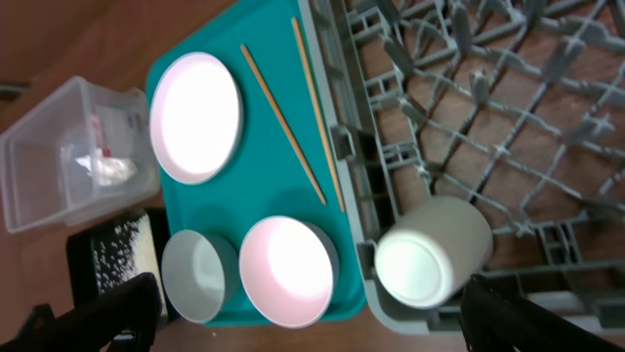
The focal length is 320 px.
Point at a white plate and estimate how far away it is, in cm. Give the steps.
Pixel: (196, 110)
Opposite edges: (196, 53), (196, 183)
Size in pixels = 183 − 53 = 130 px
True size ≈ 18.4 cm
Depth = focal length × true size ÷ size in pixels = 320 × 18.4 ÷ 130 = 45.3 cm
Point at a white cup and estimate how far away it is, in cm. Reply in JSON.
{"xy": [435, 248], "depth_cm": 20.4}
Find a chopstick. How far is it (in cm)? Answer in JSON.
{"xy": [244, 48], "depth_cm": 42.6}
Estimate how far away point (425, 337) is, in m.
0.319
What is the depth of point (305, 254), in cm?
37.5
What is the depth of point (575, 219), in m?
0.249
